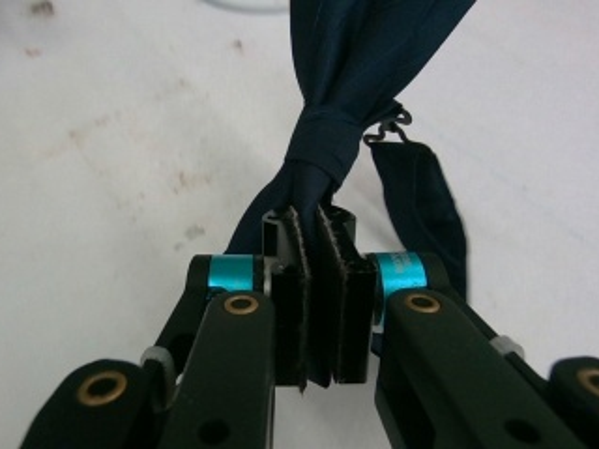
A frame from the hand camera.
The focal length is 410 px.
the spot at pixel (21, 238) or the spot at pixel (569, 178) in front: spot at pixel (21, 238)
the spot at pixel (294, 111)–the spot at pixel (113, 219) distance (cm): 11.5
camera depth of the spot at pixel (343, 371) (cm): 8.6
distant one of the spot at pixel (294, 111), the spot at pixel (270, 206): spot at pixel (294, 111)
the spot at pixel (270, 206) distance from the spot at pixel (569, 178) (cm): 17.5
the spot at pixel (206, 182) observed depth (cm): 20.2
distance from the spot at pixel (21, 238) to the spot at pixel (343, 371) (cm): 16.9
